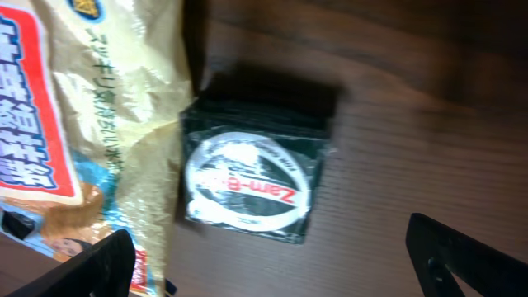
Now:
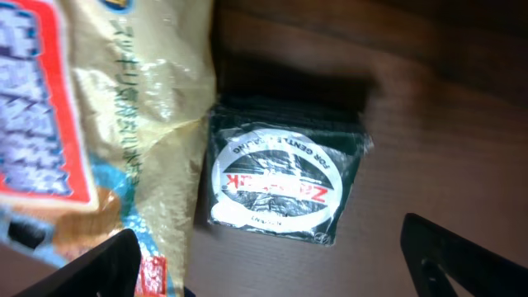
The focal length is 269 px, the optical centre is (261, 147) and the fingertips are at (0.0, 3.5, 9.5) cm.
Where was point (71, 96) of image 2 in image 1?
[52, 97]
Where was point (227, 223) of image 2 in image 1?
[204, 221]
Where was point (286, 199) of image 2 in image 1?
[257, 199]
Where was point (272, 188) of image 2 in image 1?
[243, 188]
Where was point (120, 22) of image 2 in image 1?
[94, 31]
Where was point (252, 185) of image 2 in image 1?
[224, 184]
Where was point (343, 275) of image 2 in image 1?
[321, 275]
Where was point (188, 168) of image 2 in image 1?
[166, 167]
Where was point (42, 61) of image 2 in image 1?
[24, 65]
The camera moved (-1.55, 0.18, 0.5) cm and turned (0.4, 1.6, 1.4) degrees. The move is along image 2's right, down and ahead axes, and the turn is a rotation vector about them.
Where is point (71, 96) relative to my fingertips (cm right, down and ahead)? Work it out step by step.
Match in image 1: (52, 97)
Lens distortion: small
With the camera's turn undone = (52, 97) rotated by (-0.4, -1.6, -1.4) degrees = (39, 103)
Shift in x = 39 - 71 = -32 px
Pixels from centre = 39 - 261 = -222 px
Depth = (focal length · move right - pixels from centre · move ahead) / shift = (269 · (-1.55) - (-222) · 0.5) / (-32) = (-416.95 - (-111)) / (-32) = -305.95 / (-32) = 9.6 cm
Right of the camera ≈ -6.9 cm
Down from the camera ≈ -1.9 cm
Offset = (right, down, depth) - fingertips = (-6.9, -1.9, 9.6) - (0.0, 3.5, 9.5) = (-6.9, -5.4, 0.1) cm
Would the fingertips close on that exact spot? no
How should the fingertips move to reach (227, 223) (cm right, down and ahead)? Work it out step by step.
Match in image 1: (204, 221)
Lens distortion: small
With the camera's turn undone = (204, 221) rotated by (-0.4, -1.6, -1.4) degrees = (198, 225)
Shift in x = 198 - 227 = -29 px
Pixels from centre = 198 - 261 = -63 px
Depth = (focal length · move right - pixels from centre · move ahead) / shift = (269 · (-1.55) - (-63) · 0.5) / (-29) = (-416.95 - (-31.5)) / (-29) = -385.45 / (-29) = 13.3 cm
Right of the camera = (x - centre x) · depth / focal length = (227 - 261) · 13.3 / 269 = -1.7 cm
Down from the camera = (y - centre y) · depth / focal length = (223 - 147) · 13.3 / 269 = 3.8 cm
Offset = (right, down, depth) - fingertips = (-1.7, 3.8, 13.3) - (0.0, 3.5, 9.5) = (-1.7, 0.3, 3.8) cm
Would the fingertips close on that exact spot? no
